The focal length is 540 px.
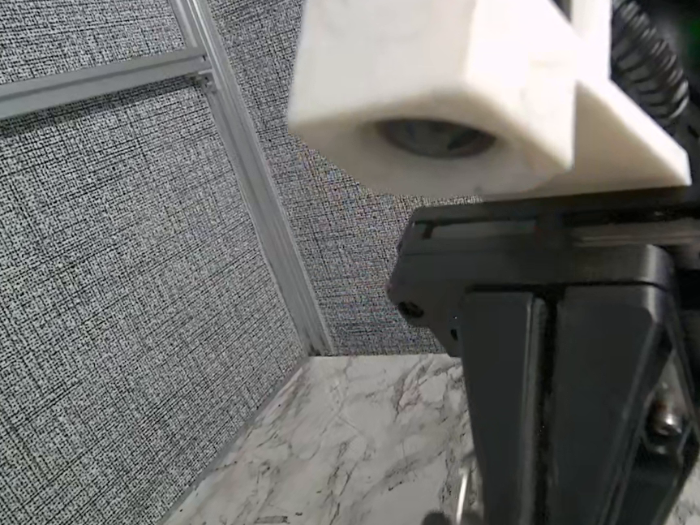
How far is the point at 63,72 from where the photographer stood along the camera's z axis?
2.240 feet

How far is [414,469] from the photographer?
0.617m

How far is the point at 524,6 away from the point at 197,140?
2.691 feet

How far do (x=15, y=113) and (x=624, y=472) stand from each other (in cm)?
67.8

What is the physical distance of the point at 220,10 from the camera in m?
0.817

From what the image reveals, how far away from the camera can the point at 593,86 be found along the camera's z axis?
0.078 meters

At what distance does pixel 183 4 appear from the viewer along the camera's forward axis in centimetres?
81.2

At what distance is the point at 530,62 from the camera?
6.6 centimetres

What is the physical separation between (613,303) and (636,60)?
4.8 cm

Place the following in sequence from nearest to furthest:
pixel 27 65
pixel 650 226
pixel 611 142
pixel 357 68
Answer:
pixel 357 68, pixel 611 142, pixel 650 226, pixel 27 65

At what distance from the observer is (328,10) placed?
0.073m

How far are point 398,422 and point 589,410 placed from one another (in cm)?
61.4

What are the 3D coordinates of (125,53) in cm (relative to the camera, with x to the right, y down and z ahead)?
(-27.9, -25.4, 75.2)

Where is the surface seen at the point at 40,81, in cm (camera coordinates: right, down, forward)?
(-32.2, -18.4, 64.5)

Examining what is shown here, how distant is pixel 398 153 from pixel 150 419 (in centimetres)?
74.8

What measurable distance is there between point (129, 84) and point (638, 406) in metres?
0.748

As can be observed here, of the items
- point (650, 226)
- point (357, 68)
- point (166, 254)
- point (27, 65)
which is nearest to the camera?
point (357, 68)

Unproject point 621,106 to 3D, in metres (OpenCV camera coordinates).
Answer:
(0.047, -0.025, 0.086)

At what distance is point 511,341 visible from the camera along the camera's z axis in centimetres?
11.8

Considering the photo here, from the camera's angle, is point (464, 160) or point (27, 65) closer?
point (464, 160)

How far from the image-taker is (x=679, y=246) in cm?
11.2

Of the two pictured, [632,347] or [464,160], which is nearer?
[464,160]

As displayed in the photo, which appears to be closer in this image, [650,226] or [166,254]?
[650,226]
